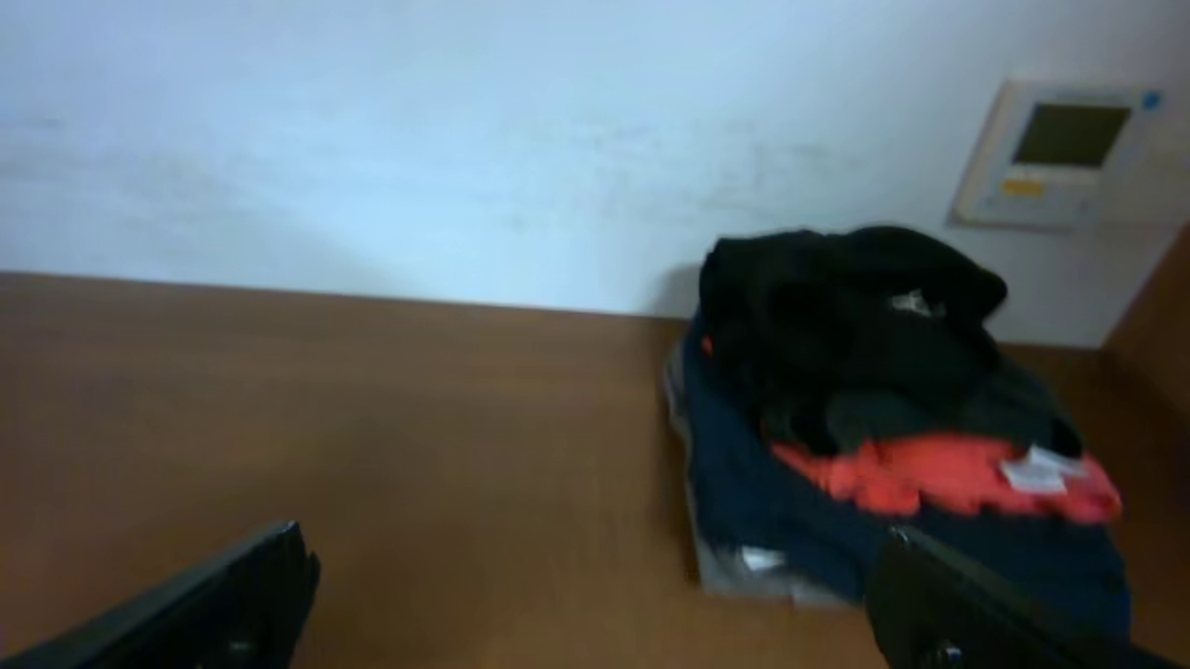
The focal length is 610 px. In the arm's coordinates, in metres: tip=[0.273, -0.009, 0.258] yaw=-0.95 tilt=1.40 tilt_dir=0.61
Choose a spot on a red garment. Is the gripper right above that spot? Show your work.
Red garment: pixel (932, 467)
Spot straight below the gripper: below the picture
Gap right in the picture ≈ 0.221 m
Gap up in the picture ≈ 0.204 m
Picture right, in the arm's axes = (cos(yaw), sin(yaw)) = (cos(-0.95), sin(-0.95)) = (0.582, -0.813)
Picture up, in the arm's axes = (-sin(yaw), cos(yaw)) = (0.813, 0.582)
Move = gap right × picture right + gap up × picture up = 0.221 × (0.582, -0.813) + 0.204 × (0.813, 0.582) = (0.294, -0.061) m
Goal = tip + move = (0.273, -0.009) + (0.294, -0.061) = (0.567, -0.070) m
Distance to move = √(0.294² + (-0.061)²) = 0.300 m
Lined up (within 0.02 m)? 0.300 ≥ 0.02, so no
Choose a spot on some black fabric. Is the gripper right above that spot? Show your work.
Black fabric: pixel (811, 333)
Spot straight below the gripper: below the picture
Gap right in the picture ≈ 0.151 m
Gap up in the picture ≈ 0.272 m
Picture right, in the arm's axes = (cos(yaw), sin(yaw)) = (cos(-0.95), sin(-0.95)) = (0.582, -0.813)
Picture up, in the arm's axes = (-sin(yaw), cos(yaw)) = (0.813, 0.582)
Move = gap right × picture right + gap up × picture up = 0.151 × (0.582, -0.813) + 0.272 × (0.813, 0.582) = (0.309, 0.036) m
Goal = tip + move = (0.273, -0.009) + (0.309, 0.036) = (0.582, 0.027) m
Distance to move = √(0.309² + 0.036²) = 0.311 m
Lined up (within 0.02 m)? 0.311 ≥ 0.02, so no
